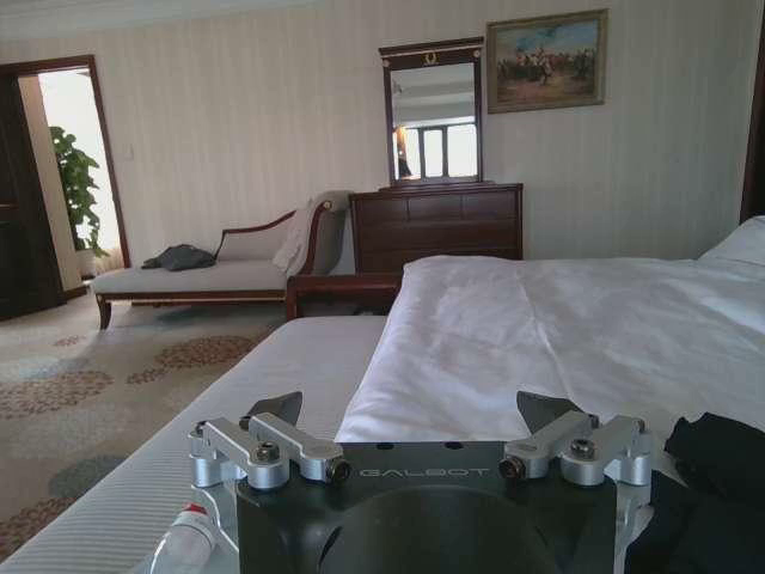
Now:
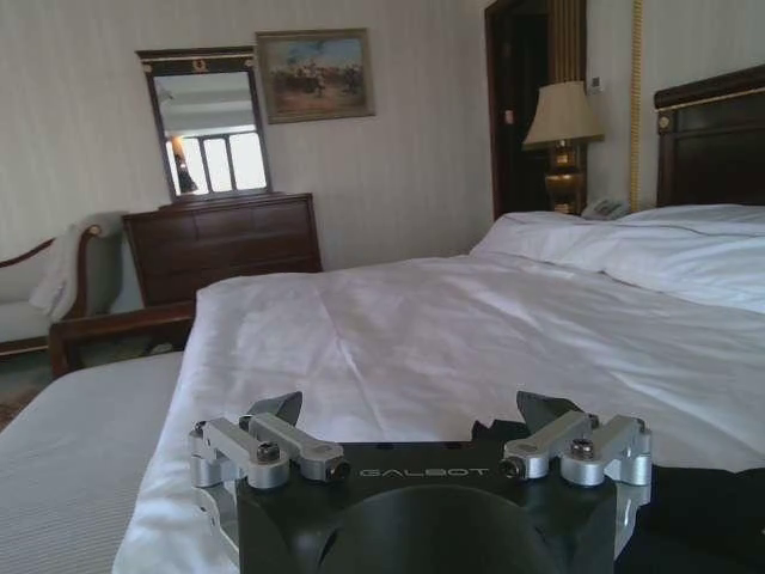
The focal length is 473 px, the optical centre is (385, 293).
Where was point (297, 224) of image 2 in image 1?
[503, 212]
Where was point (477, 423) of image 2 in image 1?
[682, 420]
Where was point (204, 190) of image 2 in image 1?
[419, 176]
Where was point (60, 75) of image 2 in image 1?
[317, 73]
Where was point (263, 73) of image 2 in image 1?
[489, 63]
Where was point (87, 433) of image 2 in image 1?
[307, 366]
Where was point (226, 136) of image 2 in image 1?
[444, 127]
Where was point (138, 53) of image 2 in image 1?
[379, 49]
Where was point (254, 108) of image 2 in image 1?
[475, 98]
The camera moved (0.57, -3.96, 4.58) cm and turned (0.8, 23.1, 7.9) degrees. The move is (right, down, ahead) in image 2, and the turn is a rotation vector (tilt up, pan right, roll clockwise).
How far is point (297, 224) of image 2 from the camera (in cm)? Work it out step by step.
Match in image 1: (503, 212)
Lens distortion: small
Without the rotation = (503, 212) rotated by (-0.8, -23.1, -7.9) degrees = (298, 218)
Disparity in y = 218 − 224 = -6 px, too small to triangulate
Estimated depth ≈ 299.5 cm
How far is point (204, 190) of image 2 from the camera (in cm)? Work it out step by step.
Match in image 1: (419, 176)
Lens distortion: small
Without the rotation = (419, 176) rotated by (-0.8, -23.1, -7.9) degrees = (206, 186)
Disparity in y = 186 − 190 = -4 px, too small to triangulate
Estimated depth ≈ 318.3 cm
